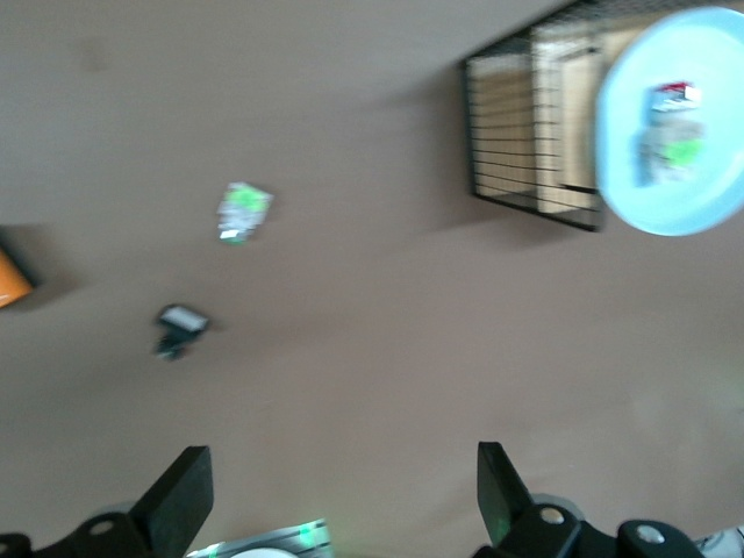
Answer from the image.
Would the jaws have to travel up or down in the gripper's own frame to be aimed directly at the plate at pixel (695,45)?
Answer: up
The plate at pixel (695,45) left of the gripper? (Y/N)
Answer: N
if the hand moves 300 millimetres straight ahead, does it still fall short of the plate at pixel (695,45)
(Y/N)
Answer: N
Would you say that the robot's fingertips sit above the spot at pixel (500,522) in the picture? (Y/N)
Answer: Y
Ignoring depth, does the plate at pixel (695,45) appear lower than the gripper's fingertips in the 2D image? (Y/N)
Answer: N
